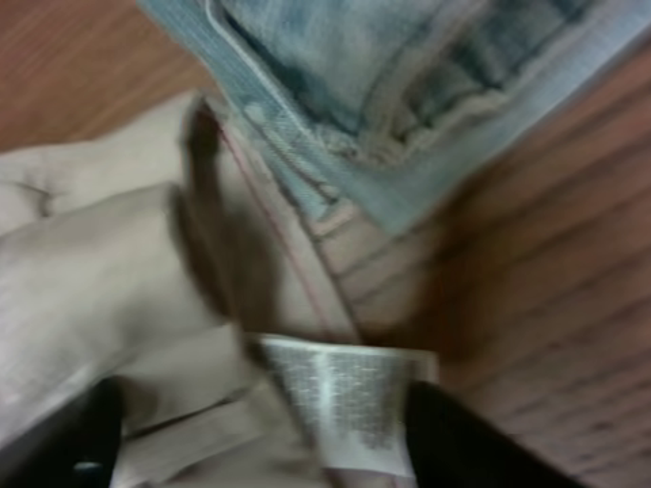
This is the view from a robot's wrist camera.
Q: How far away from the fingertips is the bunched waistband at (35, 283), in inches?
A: 2.4 inches
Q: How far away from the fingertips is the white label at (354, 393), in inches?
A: 1.1 inches
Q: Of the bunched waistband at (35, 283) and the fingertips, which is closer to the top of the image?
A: the bunched waistband at (35, 283)
